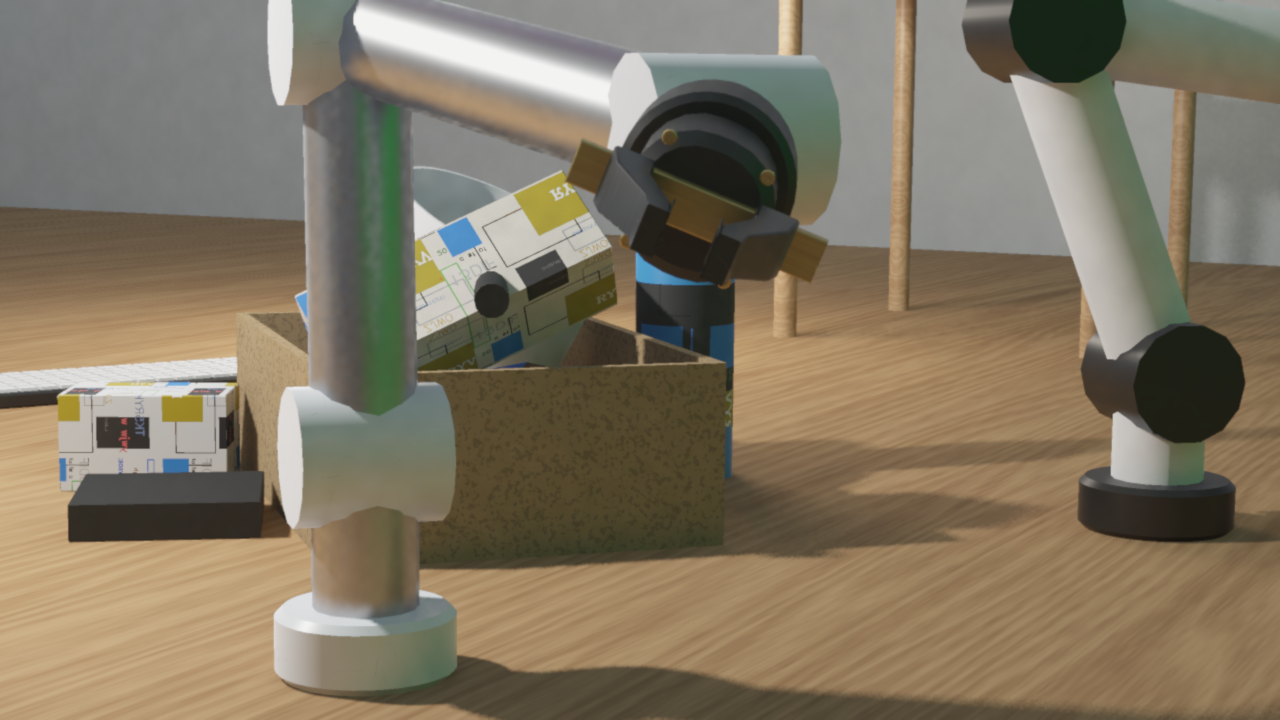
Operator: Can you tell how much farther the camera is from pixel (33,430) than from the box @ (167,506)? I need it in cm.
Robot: I'd say 44 cm.
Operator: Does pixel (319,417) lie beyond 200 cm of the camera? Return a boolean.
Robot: False
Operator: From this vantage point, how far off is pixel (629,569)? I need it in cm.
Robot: 132 cm from the camera.
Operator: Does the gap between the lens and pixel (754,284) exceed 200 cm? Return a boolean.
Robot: True
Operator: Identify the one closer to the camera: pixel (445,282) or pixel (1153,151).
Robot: Pixel (445,282) is closer to the camera.
